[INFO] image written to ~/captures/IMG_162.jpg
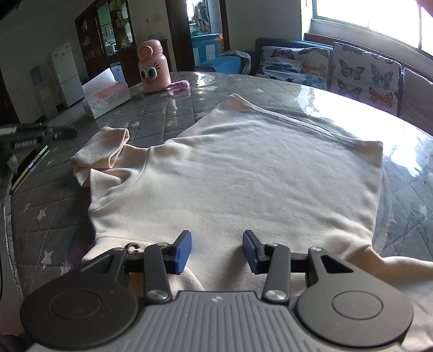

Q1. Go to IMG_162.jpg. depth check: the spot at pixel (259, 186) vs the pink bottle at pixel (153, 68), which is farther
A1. The pink bottle at pixel (153, 68)

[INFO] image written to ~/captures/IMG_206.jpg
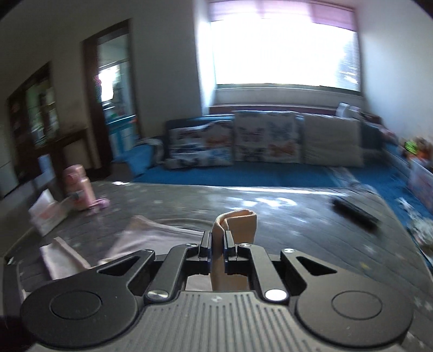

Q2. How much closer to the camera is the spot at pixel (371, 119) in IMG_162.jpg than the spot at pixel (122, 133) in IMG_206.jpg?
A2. 9.8 ft

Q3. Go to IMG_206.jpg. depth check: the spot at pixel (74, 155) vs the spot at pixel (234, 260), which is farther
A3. The spot at pixel (74, 155)

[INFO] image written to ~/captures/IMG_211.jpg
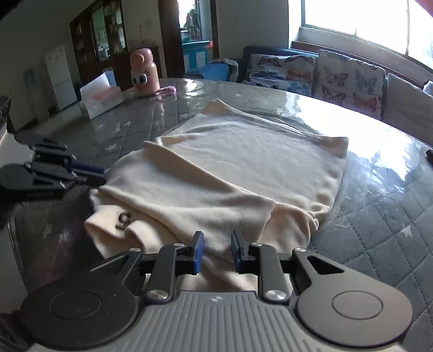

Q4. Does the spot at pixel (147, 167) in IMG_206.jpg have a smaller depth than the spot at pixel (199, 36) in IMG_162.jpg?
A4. Yep

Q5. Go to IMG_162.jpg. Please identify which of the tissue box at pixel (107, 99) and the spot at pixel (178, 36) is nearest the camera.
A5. The tissue box at pixel (107, 99)

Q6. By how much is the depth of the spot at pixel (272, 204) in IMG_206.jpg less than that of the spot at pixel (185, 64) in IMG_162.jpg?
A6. 6.2 ft

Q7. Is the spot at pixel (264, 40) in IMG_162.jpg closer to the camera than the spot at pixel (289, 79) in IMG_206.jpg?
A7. Yep

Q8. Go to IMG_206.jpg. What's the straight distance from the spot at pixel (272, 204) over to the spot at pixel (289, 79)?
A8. 8.1 ft

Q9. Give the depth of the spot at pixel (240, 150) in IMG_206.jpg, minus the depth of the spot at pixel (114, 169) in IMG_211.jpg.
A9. 5.2 ft

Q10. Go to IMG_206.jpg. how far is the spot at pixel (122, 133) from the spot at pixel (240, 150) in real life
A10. 8.4 ft

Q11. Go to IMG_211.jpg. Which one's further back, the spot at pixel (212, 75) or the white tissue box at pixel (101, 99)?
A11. The spot at pixel (212, 75)

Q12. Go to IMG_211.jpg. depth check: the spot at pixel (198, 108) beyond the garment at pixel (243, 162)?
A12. Yep

